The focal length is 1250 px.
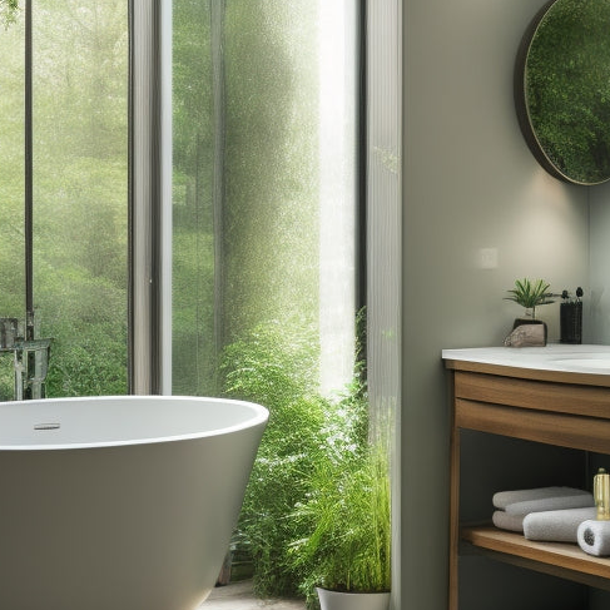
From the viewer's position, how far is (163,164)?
4.59 metres

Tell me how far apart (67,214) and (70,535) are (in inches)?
64.1

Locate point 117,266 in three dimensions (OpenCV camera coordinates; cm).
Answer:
(-70, -14, 467)

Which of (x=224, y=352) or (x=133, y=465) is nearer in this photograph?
(x=133, y=465)

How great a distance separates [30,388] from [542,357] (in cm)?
188

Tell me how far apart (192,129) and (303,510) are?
1.44 meters

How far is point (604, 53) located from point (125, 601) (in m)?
2.11

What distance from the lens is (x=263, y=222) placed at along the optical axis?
436 cm

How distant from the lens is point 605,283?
387 centimetres

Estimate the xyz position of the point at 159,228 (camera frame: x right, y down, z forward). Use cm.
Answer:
(-53, -28, 461)

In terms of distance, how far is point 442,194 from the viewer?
3621mm

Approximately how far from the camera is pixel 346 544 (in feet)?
11.9

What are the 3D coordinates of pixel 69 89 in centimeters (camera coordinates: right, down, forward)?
(-87, -80, 464)

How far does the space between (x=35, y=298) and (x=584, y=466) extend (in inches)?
80.0

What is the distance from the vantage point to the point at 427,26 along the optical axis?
3577mm

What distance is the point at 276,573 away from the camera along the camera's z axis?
167 inches

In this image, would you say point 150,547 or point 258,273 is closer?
point 150,547

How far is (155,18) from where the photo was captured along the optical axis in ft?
15.1

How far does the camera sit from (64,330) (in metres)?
4.60

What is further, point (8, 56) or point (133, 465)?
point (8, 56)

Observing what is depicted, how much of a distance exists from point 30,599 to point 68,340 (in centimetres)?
143
